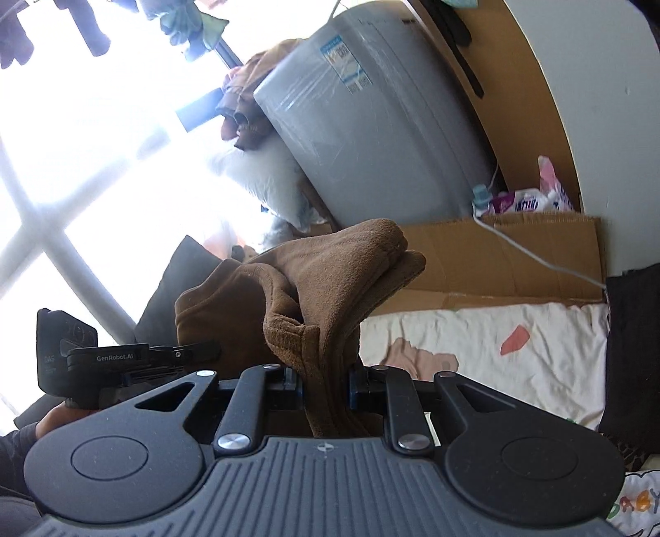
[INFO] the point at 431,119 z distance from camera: 0.653 meters
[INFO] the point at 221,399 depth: 0.082 meters
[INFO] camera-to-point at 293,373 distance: 0.099 meters
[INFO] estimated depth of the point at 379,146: 0.705 meters
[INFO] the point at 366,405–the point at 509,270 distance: 0.669 meters
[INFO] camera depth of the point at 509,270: 0.623 meters
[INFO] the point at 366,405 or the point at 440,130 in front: the point at 366,405
